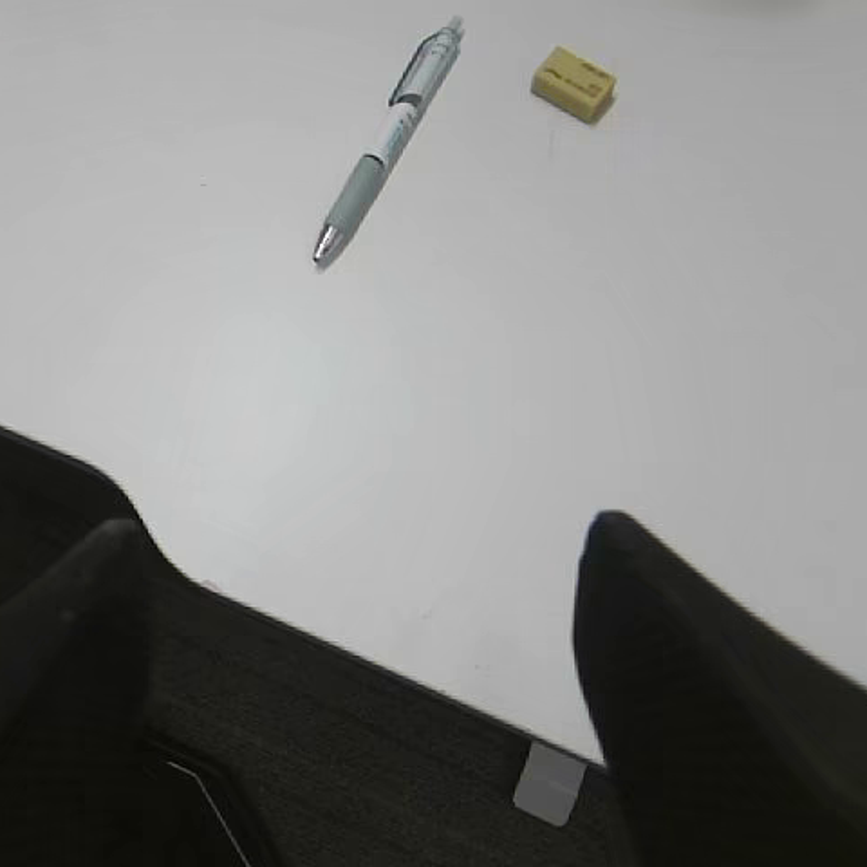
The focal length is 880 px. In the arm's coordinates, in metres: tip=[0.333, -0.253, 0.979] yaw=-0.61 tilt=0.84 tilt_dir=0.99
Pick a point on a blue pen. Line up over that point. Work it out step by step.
Blue pen: at (383, 149)
Going straight down, the gripper lands at: (375, 760)
Gap right in the image ~ 0.007 m
Gap up in the image ~ 0.227 m
Image right, in the arm's axes = (cos(yaw), sin(yaw)) = (cos(-0.61), sin(-0.61)) = (0.820, -0.573)
Image up, in the arm's axes = (-sin(yaw), cos(yaw)) = (0.573, 0.820)
Move = gap right * image right + gap up * image up = 0.007 * (0.820, -0.573) + 0.227 * (0.573, 0.820) = (0.136, 0.182) m
Goal = tip + move = (0.333, -0.253) + (0.136, 0.182) = (0.469, -0.071) m
Distance to move = sqrt(0.136**2 + 0.182**2) = 0.227 m
Lined up before moving (within 0.02 m)? 0.227 >= 0.02, so no
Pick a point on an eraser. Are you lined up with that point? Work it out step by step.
Eraser: at (573, 82)
Going straight down, the gripper lands at: (375, 760)
Gap right in the image ~ 0.092 m
Gap up in the image ~ 0.262 m
Image right, in the arm's axes = (cos(yaw), sin(yaw)) = (cos(-0.61), sin(-0.61)) = (0.820, -0.573)
Image up, in the arm's axes = (-sin(yaw), cos(yaw)) = (0.573, 0.820)
Move = gap right * image right + gap up * image up = 0.092 * (0.820, -0.573) + 0.262 * (0.573, 0.820) = (0.226, 0.162) m
Goal = tip + move = (0.333, -0.253) + (0.226, 0.162) = (0.559, -0.091) m
Distance to move = sqrt(0.226**2 + 0.162**2) = 0.278 m
Lined up (within 0.02 m)? 0.278 >= 0.02, so no
